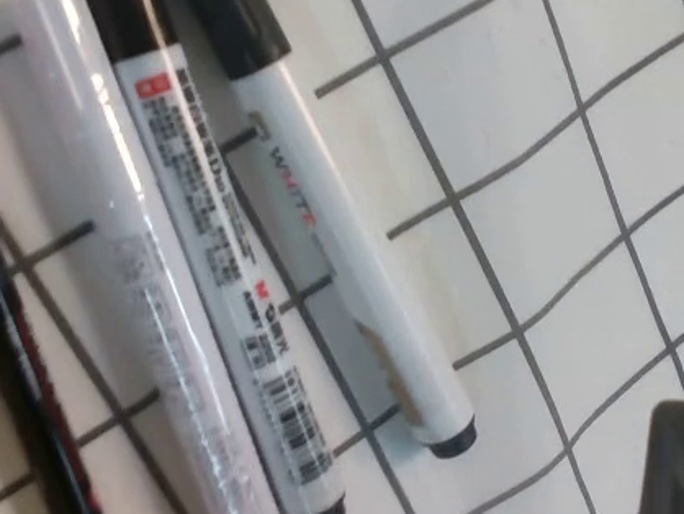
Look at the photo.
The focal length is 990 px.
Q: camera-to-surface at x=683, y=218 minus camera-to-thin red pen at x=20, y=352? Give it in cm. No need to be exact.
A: 9
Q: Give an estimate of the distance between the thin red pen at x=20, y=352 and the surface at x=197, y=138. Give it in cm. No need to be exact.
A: 6
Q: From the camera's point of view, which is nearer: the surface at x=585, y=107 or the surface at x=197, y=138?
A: surface at x=197, y=138
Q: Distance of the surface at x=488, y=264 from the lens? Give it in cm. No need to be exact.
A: 28
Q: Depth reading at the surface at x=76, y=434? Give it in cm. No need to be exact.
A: 24
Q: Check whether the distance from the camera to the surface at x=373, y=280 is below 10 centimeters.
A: no
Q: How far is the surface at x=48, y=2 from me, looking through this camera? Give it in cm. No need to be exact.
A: 22
